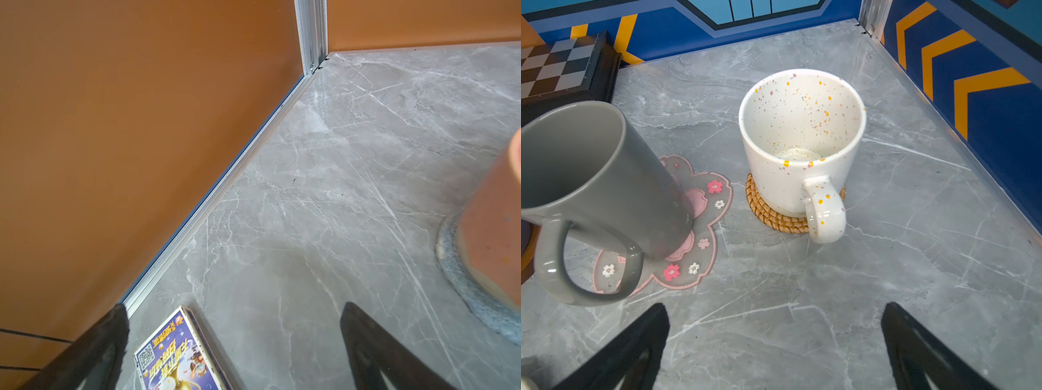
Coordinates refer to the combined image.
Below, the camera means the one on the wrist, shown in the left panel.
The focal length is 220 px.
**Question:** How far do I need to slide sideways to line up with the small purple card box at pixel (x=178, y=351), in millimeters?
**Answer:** 48 to the left

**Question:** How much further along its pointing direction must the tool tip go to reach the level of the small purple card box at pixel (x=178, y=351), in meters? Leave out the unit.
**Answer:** 0.052

